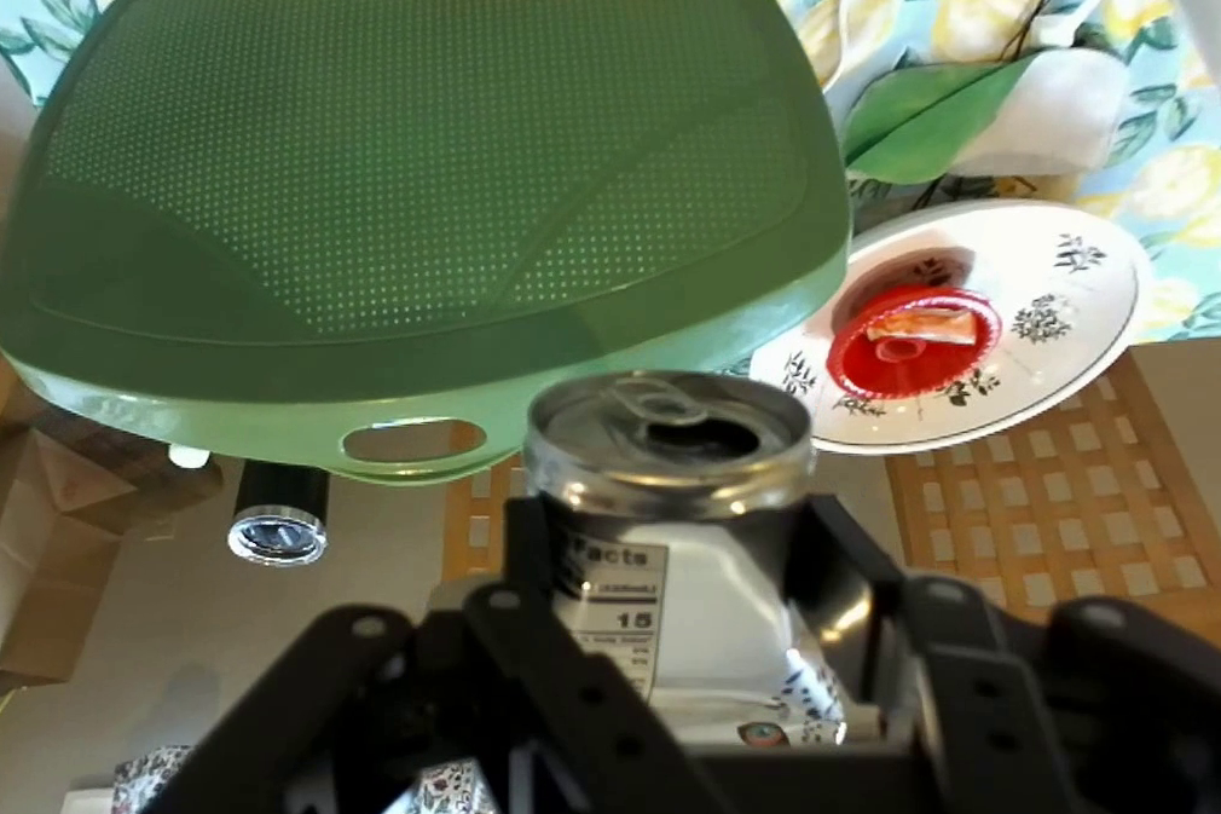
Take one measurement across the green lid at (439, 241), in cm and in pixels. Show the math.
True span: about 26.8 cm
Edge pixels: (3, 241), (846, 241)
Span in the image = 846 - 3 = 843 px
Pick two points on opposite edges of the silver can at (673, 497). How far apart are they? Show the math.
True span: about 7.0 cm
Edge pixels: (660, 371), (696, 718)
Span in the image = sqrt((696 - 660)^2 + (718 - 371)^2) = 349 px
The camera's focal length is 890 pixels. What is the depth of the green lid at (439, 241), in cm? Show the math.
Depth = focal length * true span / span in the image = 890 * 26.8 / 843 = 28.3 cm
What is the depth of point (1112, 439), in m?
1.20
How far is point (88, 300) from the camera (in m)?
0.28
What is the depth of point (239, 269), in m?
0.26
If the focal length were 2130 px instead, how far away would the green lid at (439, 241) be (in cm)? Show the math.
Depth = focal length * true span / span in the image = 2130 * 26.8 / 843 = 67.7 cm
